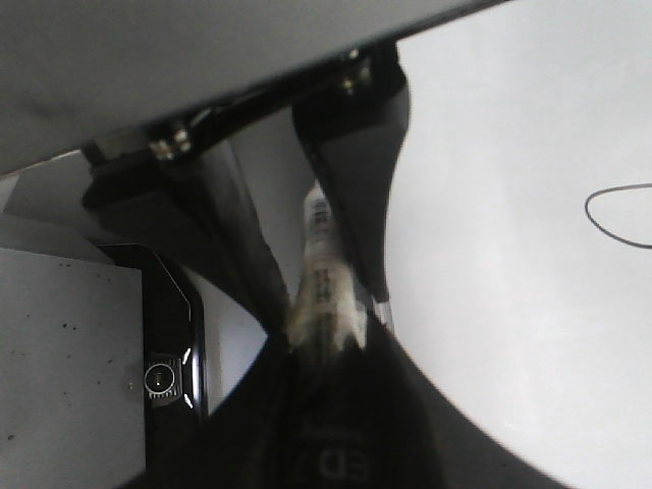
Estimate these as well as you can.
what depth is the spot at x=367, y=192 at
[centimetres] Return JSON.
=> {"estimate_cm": 13.0}
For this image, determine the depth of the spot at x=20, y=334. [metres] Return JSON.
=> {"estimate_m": 0.543}
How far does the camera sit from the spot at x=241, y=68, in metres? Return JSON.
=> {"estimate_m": 0.070}
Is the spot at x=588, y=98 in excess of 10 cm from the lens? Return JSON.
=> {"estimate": true}
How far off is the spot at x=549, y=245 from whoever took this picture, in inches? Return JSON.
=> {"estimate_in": 13.1}
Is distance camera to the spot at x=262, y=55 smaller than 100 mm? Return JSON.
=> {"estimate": true}
